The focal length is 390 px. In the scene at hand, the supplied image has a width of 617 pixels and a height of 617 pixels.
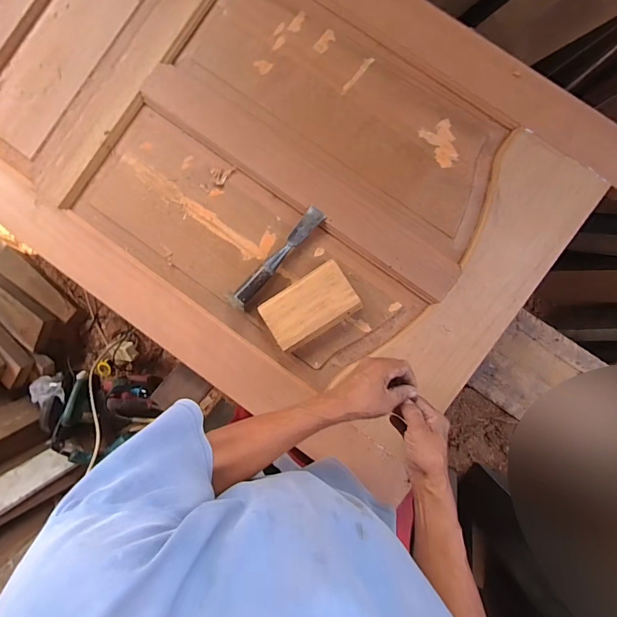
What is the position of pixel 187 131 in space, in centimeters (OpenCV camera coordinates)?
(-23.8, -34.7, 76.1)

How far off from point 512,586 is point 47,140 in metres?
1.54

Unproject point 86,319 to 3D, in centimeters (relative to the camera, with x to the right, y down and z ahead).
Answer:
(-83.2, 4.1, 145.2)

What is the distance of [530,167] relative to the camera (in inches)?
27.75

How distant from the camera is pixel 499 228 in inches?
28.02

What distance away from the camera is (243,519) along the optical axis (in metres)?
0.32

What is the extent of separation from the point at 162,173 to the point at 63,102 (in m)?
0.25

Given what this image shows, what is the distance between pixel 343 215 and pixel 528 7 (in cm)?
53.1

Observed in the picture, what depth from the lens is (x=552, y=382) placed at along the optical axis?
2.488ft

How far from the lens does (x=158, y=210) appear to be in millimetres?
761

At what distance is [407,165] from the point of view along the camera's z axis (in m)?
0.73

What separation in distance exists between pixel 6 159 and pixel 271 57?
0.57 metres

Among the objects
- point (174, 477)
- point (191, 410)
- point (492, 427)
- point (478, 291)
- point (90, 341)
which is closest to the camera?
point (174, 477)

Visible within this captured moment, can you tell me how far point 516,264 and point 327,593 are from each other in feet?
2.07

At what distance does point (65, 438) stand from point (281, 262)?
1.10 metres

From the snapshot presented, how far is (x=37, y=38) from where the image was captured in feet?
2.57

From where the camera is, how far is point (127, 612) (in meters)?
0.20

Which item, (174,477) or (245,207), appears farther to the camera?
(245,207)

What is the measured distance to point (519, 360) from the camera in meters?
0.77

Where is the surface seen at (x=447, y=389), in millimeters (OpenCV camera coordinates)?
(256, 149, 713)

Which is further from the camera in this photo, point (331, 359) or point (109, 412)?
point (109, 412)

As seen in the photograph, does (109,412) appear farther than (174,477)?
Yes

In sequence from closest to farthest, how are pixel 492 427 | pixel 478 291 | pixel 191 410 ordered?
pixel 191 410 < pixel 478 291 < pixel 492 427
